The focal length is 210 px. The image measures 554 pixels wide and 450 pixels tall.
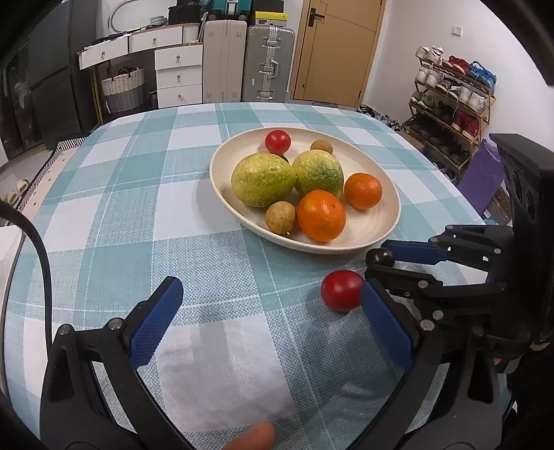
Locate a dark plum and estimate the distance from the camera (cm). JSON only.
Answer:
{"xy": [378, 257], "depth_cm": 15.9}

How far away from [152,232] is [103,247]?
0.058 metres

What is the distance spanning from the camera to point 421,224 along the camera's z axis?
23.5 cm

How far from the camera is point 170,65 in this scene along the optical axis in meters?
1.210

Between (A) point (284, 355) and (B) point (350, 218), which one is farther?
(B) point (350, 218)

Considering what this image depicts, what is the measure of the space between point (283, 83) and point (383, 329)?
1801mm

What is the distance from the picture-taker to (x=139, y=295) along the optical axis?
5.46 inches

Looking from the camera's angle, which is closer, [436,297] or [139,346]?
[139,346]

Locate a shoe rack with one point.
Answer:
(449, 114)

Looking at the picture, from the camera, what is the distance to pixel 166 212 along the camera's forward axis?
0.202m

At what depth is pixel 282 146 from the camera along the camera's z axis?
277 millimetres

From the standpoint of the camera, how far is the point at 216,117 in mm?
385

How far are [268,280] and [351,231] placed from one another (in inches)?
3.98

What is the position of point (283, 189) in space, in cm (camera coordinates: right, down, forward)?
(1.1, -2.5, 18.8)

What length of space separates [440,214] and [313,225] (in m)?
0.249

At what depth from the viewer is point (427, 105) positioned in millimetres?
1286

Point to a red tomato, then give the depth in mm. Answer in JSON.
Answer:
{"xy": [340, 289], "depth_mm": 138}

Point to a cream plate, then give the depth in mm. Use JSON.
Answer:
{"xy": [377, 225], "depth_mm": 208}

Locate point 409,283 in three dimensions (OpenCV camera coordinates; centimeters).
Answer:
(9.4, 4.5, 11.8)

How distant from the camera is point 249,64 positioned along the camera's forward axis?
4.384 ft

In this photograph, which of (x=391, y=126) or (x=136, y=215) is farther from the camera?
(x=391, y=126)
